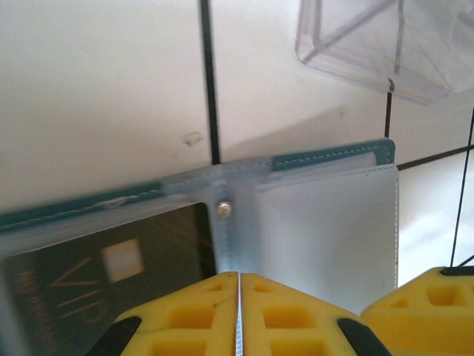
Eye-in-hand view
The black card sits 41 mm from the gripper's fingertips.
